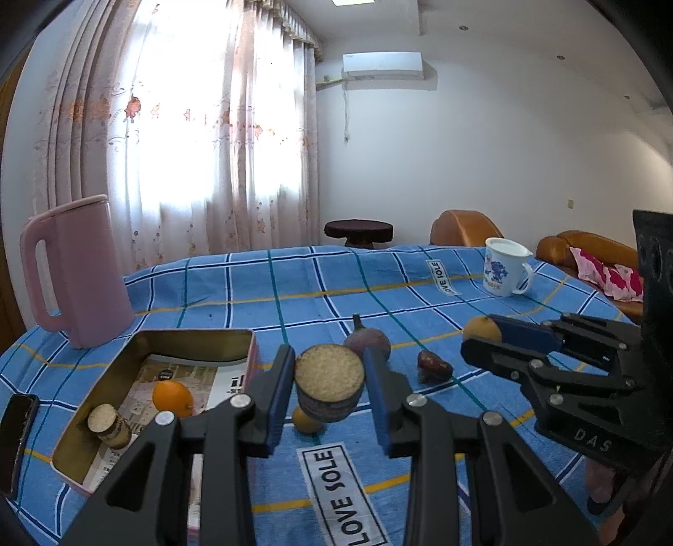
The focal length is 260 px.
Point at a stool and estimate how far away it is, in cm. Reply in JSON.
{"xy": [358, 231], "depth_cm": 207.9}
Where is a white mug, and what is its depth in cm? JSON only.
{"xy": [505, 269], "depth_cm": 40.1}
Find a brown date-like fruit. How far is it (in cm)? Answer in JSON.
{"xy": [433, 372], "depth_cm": 22.4}
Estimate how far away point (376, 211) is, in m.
2.511
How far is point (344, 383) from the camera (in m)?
0.108
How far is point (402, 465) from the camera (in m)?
0.151
